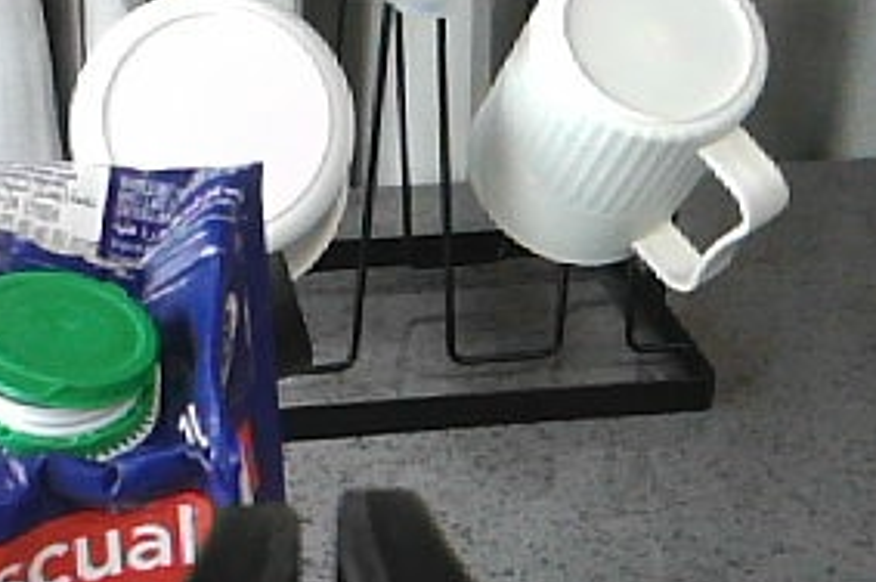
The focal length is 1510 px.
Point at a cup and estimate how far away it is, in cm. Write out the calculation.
Pixel: (633, 75)
Endpoints: (515, 49), (784, 195)
Size in the image = sqrt((784 - 515)**2 + (195 - 49)**2) = 306 px
Physical size ~ 9.9 cm
Distance from the camera = focal length * physical size / size in the image = 1510 * 9.9 / 306 = 48.9 cm
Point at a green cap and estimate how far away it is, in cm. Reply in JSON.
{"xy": [54, 338], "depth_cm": 22.9}
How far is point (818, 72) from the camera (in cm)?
78.0
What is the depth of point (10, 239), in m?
0.253
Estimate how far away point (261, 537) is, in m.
0.105
